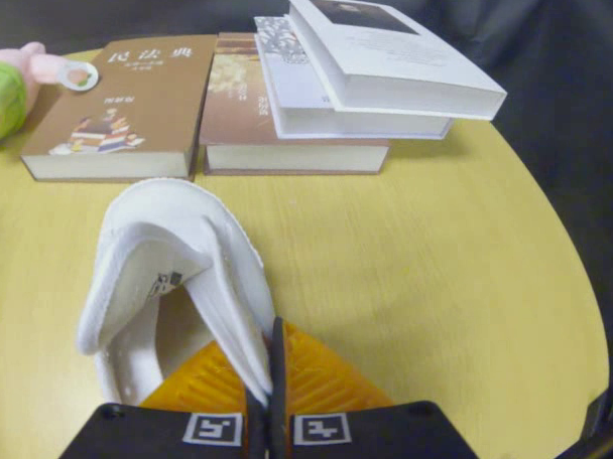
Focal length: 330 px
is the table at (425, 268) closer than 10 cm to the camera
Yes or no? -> no
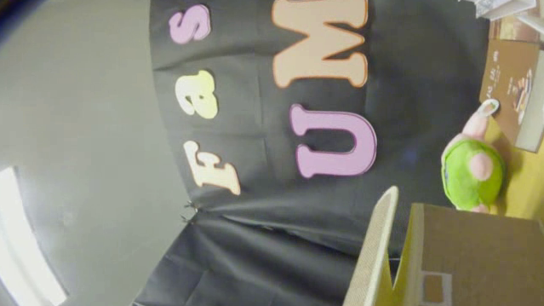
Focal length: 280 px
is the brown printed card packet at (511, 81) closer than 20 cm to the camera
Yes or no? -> no
